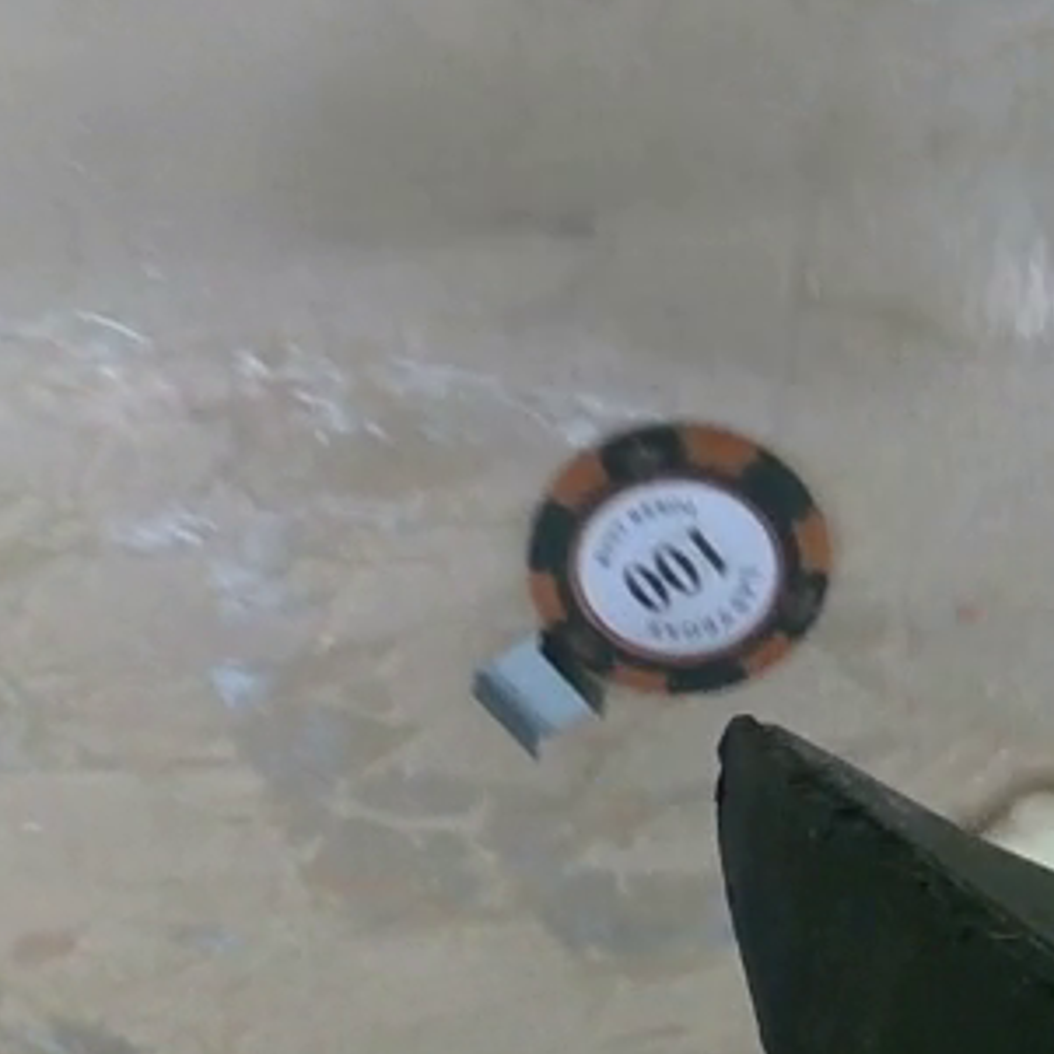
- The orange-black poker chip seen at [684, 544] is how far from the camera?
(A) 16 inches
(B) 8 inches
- B
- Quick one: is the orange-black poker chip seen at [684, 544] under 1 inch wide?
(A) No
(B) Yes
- A
